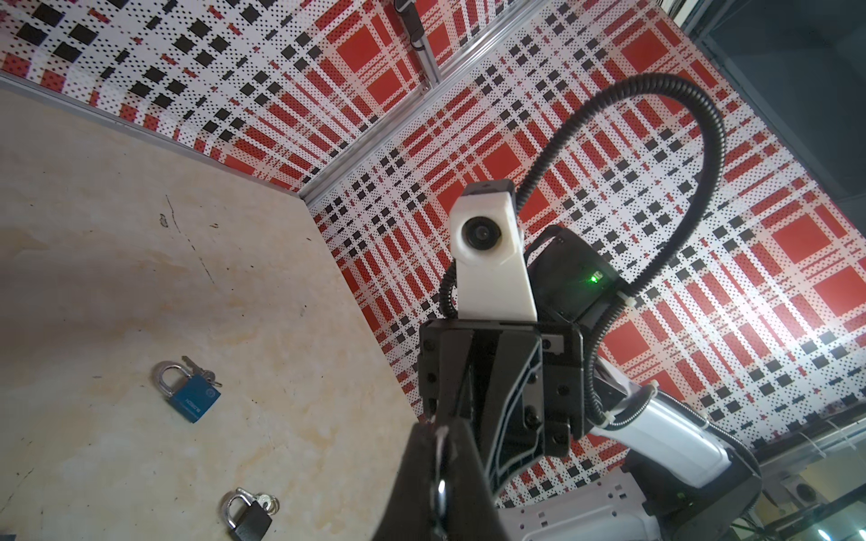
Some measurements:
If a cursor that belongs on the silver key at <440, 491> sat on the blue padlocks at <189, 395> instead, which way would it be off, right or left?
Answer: left
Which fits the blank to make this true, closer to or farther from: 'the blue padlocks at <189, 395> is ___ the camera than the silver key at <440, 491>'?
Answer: farther from
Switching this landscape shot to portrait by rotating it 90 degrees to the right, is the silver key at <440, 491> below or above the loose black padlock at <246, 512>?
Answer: below
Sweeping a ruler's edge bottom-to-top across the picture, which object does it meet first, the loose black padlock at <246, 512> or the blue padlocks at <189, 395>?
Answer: the loose black padlock
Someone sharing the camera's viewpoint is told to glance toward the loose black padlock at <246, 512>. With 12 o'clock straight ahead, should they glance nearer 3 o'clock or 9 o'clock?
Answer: 9 o'clock
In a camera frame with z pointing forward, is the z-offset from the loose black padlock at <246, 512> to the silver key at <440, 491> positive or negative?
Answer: negative
